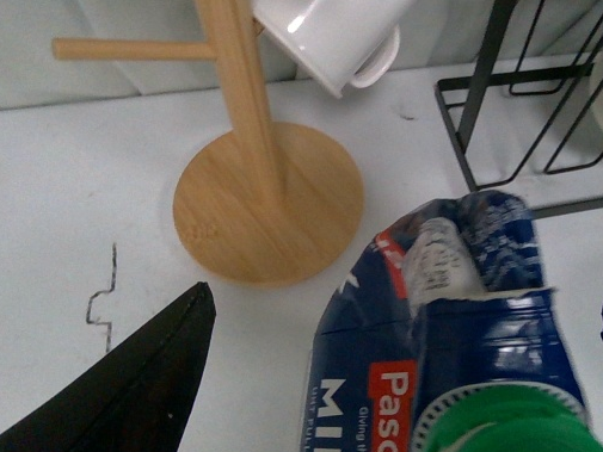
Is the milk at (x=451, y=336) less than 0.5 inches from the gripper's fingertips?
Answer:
No.
